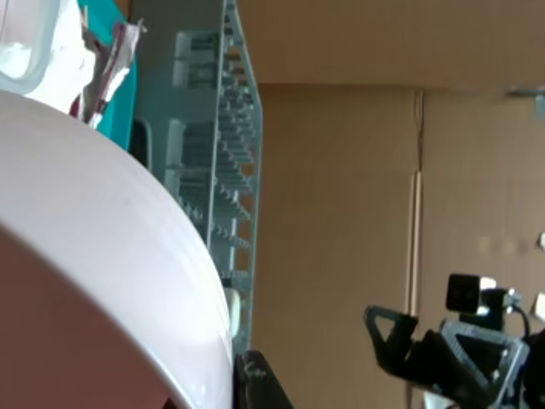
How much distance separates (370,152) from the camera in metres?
1.20

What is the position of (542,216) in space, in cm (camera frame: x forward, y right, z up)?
(116.7, 60.3, -2.5)

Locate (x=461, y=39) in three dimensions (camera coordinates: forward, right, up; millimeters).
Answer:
(952, 350, 308)

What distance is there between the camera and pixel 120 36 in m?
0.33

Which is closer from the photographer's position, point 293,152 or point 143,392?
point 143,392

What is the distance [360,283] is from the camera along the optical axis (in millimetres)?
1152

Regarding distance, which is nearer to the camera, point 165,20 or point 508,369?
point 508,369

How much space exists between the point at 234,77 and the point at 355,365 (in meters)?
0.71

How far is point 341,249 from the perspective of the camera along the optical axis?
1165mm

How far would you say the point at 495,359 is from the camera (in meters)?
0.46

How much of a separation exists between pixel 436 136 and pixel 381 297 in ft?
1.31

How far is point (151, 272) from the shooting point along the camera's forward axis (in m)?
0.07

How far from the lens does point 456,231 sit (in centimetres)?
116.4

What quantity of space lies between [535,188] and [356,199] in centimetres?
39.9

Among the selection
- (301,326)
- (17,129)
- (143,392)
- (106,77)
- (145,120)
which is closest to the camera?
(17,129)

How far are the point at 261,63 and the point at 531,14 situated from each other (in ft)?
1.68

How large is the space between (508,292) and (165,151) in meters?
0.38

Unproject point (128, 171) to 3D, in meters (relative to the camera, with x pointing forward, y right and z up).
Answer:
(0.094, -0.028, 0.006)

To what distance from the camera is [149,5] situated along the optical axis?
0.52 meters

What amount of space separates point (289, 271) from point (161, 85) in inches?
28.61

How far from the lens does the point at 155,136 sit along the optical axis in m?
0.50

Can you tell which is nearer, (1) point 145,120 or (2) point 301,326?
(1) point 145,120

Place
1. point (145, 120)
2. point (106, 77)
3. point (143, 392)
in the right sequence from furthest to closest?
point (145, 120), point (106, 77), point (143, 392)
